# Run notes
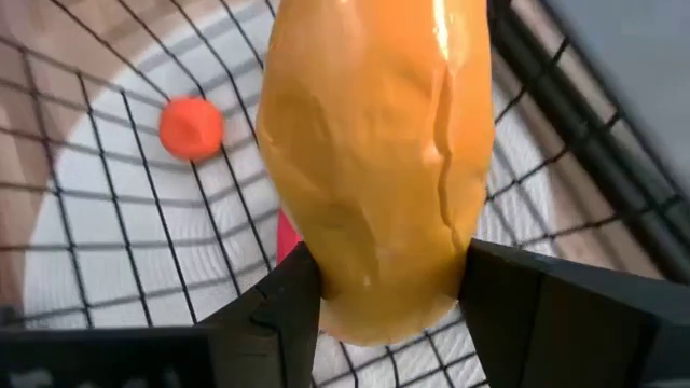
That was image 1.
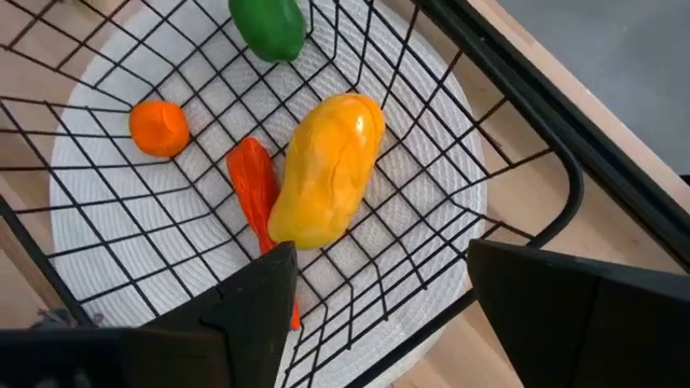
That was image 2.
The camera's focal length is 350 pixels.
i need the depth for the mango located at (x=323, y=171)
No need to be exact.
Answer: It's roughly 23 centimeters from the lens.
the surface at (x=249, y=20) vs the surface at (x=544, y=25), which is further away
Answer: That's the surface at (x=544, y=25).
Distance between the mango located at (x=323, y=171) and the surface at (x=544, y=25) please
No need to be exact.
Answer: That's roughly 24 centimeters.
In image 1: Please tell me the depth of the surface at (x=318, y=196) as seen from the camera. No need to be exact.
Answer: I'd estimate 8 centimeters.
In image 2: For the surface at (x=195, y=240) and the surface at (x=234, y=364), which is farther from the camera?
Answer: the surface at (x=195, y=240)
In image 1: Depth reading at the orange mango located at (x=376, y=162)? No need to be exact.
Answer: 7 centimeters, roughly.
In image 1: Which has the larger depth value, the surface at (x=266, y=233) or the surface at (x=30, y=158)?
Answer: Looks like the surface at (x=30, y=158).
